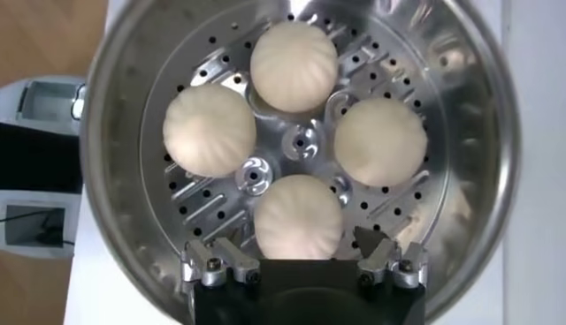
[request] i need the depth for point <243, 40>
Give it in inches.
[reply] About 10.7 inches from the camera.
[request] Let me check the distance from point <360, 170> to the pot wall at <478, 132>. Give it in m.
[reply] approx 0.096 metres
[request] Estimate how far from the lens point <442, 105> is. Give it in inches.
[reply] The camera is 10.7 inches from point <442, 105>.
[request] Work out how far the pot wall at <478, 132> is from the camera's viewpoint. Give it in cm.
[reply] I'd say 23.1 centimetres.
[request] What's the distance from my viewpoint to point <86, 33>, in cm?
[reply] Maybe 115.3 centimetres.
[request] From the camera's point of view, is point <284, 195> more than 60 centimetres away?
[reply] no
